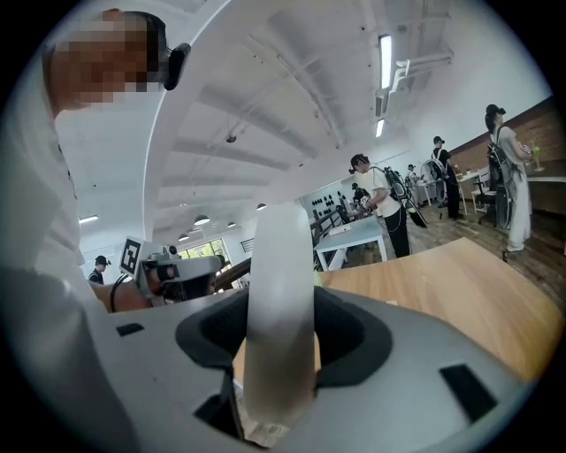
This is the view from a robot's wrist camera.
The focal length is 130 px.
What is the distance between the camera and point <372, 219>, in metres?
I'd say 1.778 m.
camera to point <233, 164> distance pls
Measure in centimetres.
It's roughly 431.1 cm from the lens.
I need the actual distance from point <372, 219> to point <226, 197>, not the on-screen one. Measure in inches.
247.1 in or so.
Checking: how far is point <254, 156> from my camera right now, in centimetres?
446.4 cm.
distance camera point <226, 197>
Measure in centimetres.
Somewhere near 632.7 cm.
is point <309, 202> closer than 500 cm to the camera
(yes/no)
No.
